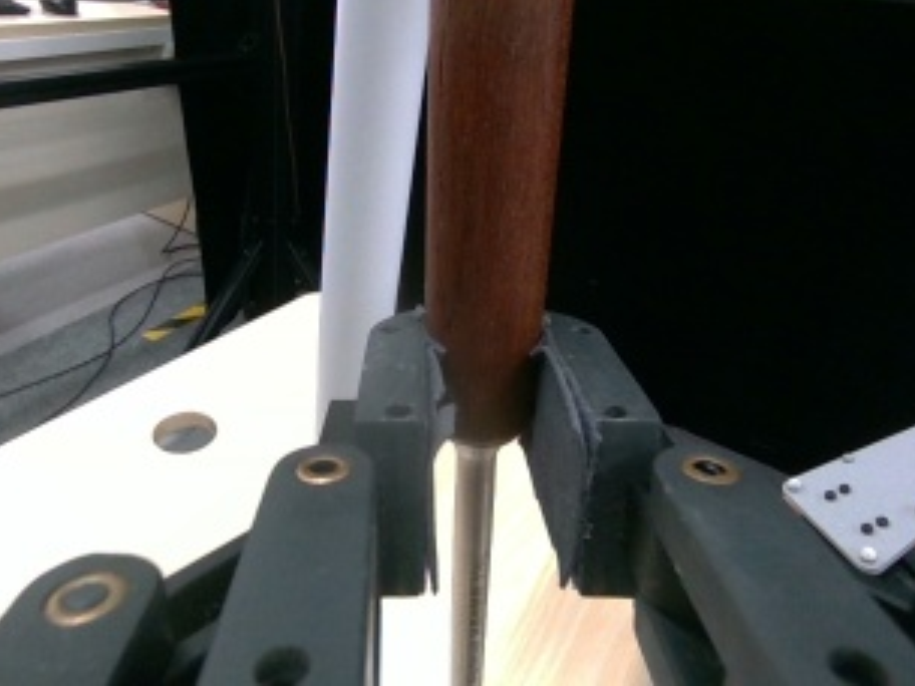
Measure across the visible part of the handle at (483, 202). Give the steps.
Real size ≈ 1.7 cm
Edges: (428, 200), (552, 205)
Apparent size = √((552 − 428)² + (205 − 200)²) = 124 px
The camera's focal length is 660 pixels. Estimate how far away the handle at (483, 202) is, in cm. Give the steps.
Depth = focal length × real size / apparent size = 660 × 1.7 / 124 = 9.0 cm
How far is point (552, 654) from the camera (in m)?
0.40
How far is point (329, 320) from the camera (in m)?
0.17
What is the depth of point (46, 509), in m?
0.45
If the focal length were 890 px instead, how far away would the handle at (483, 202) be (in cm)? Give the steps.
Depth = focal length × real size / apparent size = 890 × 1.7 / 124 = 12.2 cm
